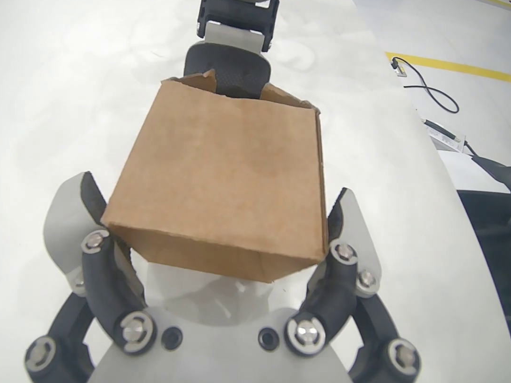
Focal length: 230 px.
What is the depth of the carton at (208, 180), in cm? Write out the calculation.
Physical size ≈ 8.1 cm
Endpoints: (125, 163), (324, 204)
Size in the image = √((324 − 125)² + (204 − 163)²) = 203 px
Depth = focal length × physical size / size in the image = 230 × 8.1 / 203 = 9.2 cm
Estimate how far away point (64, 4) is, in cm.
31.0
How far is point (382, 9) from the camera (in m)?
1.697
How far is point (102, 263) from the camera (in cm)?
7.3
